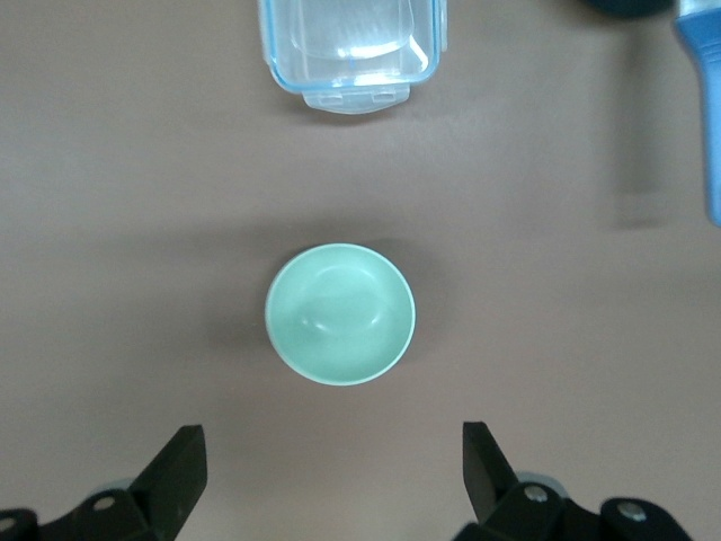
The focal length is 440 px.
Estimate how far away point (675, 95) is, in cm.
39.4
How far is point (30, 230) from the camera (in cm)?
42.9
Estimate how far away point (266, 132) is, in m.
0.406
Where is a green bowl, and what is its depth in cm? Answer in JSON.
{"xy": [339, 303], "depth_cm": 43.5}
